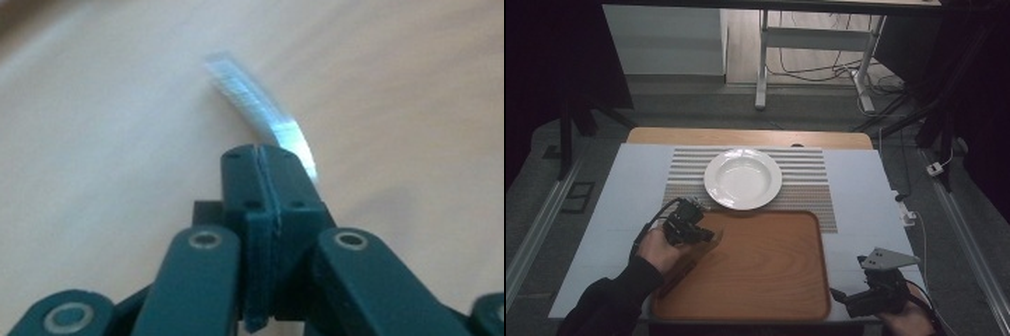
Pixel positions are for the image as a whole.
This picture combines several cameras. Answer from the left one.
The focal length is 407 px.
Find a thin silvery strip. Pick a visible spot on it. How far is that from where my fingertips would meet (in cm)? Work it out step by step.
Where the fingertips would meet: at (245, 201), depth ≈ 10.8 cm
Thin silvery strip: at (262, 111), depth ≈ 12.6 cm
Ahead = object depth - fingertip depth = 12.6 - 10.8 = 1.8 cm
Right of the fingertips ≈ 0.6 cm
Down from the fingertips ≈ -2.9 cm
Distance = √(ahead² + right² + down²) = √(1.8² + 0.6² + (-2.9)²) = 3.5 cm
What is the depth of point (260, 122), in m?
0.126
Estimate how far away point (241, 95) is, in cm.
12.6
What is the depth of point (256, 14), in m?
0.130
